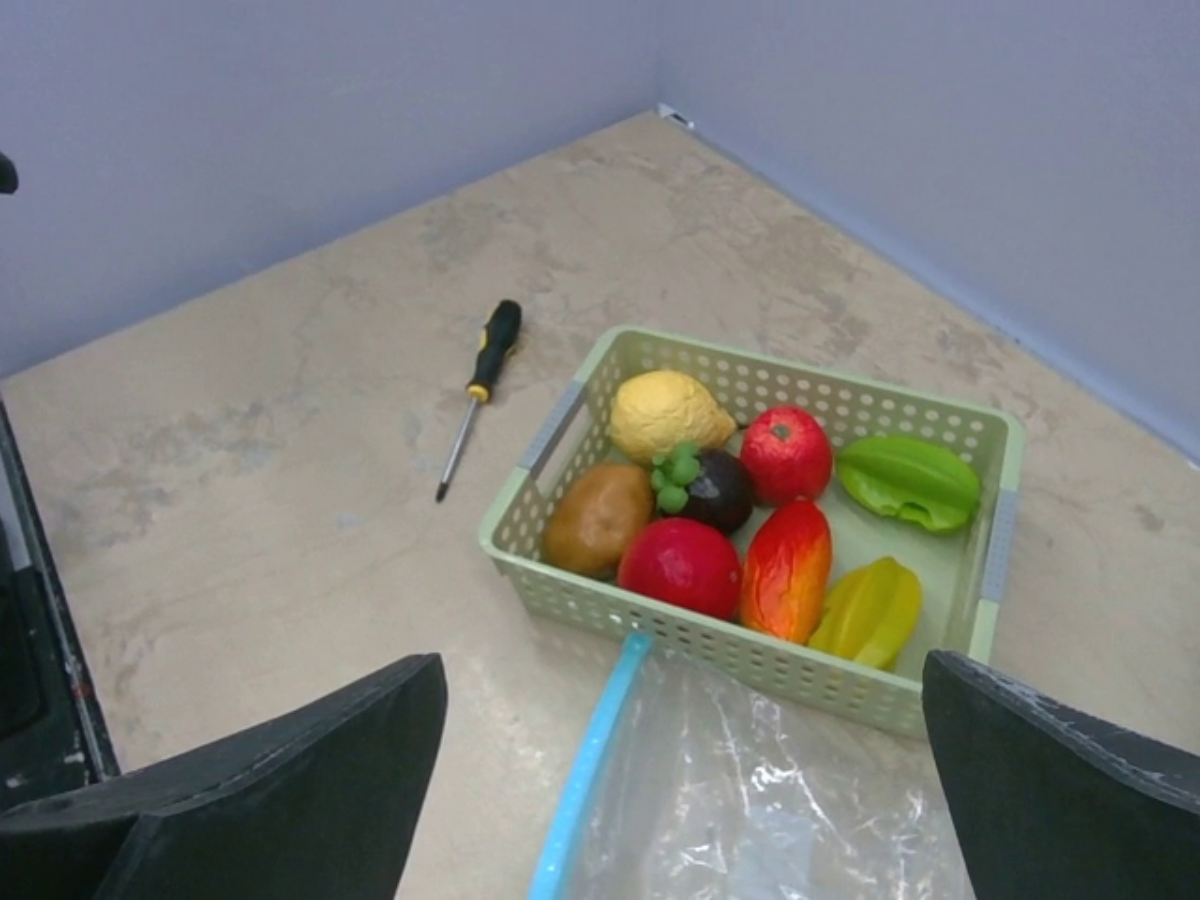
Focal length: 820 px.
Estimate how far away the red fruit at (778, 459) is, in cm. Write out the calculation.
Physical size ≈ 5.7 cm
Edge pixels: (748, 473), (825, 439)
Size in the image = √((825 − 748)² + (473 − 439)²) = 84 px
Distance = focal length × physical size / size in the image = 820 × 5.7 / 84 = 55.6 cm
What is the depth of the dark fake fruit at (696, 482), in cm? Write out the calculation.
Physical size ≈ 6.9 cm
Edge pixels: (652, 469), (752, 500)
Size in the image = √((752 − 652)² + (500 − 469)²) = 105 px
Distance = focal length × physical size / size in the image = 820 × 6.9 / 105 = 53.9 cm
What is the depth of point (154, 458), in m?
0.639
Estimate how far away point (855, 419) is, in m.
0.572
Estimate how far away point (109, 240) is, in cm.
71.3
